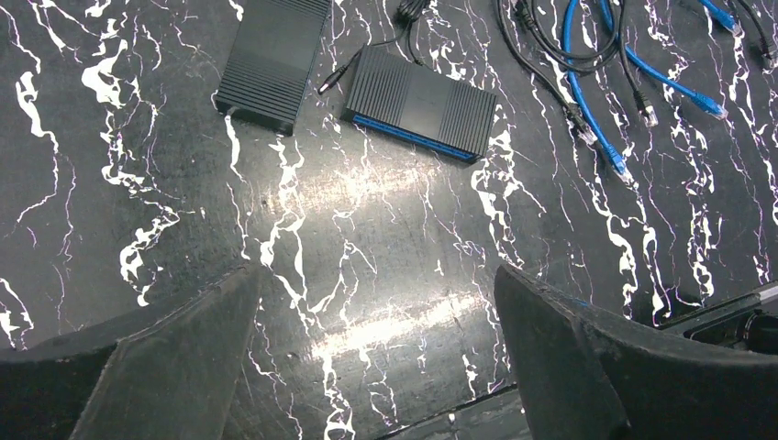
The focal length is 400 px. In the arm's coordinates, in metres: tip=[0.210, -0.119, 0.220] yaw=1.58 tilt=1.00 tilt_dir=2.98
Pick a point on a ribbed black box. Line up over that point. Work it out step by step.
Ribbed black box: at (261, 92)
Going straight down, the gripper lands at: (316, 266)
Gap right in the picture ≈ -0.052 m
Gap up in the picture ≈ 0.145 m
Picture right, in the arm's axes = (cos(yaw), sin(yaw)) = (cos(1.58), sin(1.58)) = (-0.009, 1.000)
Picture up, in the arm's axes = (-sin(yaw), cos(yaw)) = (-1.000, -0.009)
Move = gap right × picture right + gap up × picture up = -0.052 × (-0.009, 1.000) + 0.145 × (-1.000, -0.009) = (-0.145, -0.053) m
Target = tip + move = (0.210, -0.119) + (-0.145, -0.053) = (0.065, -0.172) m
Distance to move = √((-0.145)² + (-0.053)²) = 0.154 m
Lined up before the move (within 0.02 m)? 0.154 ≥ 0.02, so no
